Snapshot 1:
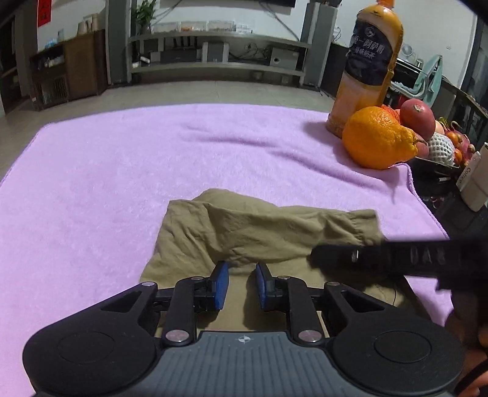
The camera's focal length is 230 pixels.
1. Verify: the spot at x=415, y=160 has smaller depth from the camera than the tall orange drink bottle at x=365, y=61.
no
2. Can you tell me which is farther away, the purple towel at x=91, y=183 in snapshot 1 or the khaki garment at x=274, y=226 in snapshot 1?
the purple towel
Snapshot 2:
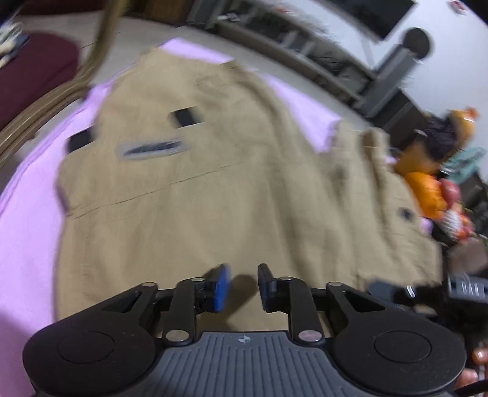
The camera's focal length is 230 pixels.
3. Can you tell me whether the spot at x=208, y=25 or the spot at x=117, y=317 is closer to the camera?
the spot at x=117, y=317
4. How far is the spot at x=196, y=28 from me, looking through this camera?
1569 mm
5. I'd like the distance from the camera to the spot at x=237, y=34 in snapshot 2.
1628 mm
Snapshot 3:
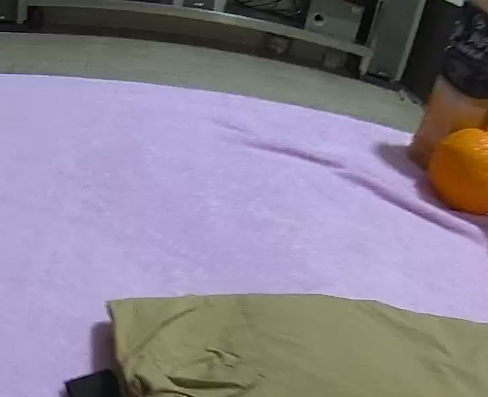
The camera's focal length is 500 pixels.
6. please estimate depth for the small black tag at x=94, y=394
220 mm
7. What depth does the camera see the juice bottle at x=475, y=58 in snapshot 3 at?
538 mm
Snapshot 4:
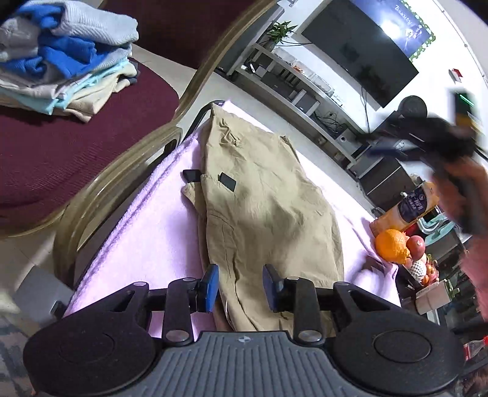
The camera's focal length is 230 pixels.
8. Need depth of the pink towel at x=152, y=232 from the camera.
222 mm
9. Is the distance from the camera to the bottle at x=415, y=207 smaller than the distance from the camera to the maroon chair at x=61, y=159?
no
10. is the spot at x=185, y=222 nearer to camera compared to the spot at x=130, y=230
no
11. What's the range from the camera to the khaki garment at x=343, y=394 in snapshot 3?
230 mm
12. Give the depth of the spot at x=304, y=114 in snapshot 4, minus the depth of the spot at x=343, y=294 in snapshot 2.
1982 mm
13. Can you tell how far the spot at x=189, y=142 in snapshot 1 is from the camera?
291 mm
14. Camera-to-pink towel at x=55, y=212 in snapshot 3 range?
350 mm
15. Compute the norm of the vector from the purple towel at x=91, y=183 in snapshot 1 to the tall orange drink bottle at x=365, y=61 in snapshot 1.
428 mm
